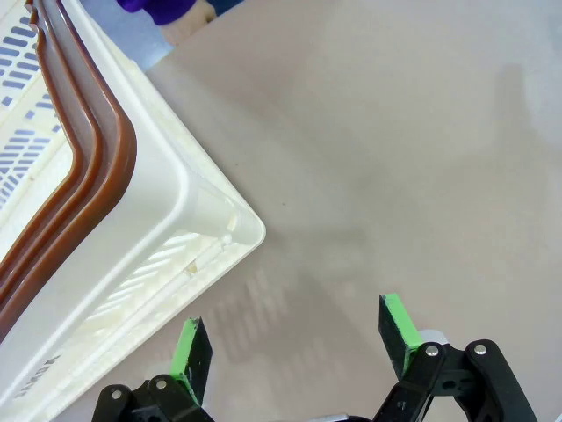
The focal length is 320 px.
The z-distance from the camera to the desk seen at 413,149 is 26.3 cm.
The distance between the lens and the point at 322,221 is 25.7 cm.
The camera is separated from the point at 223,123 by 27.6 cm.
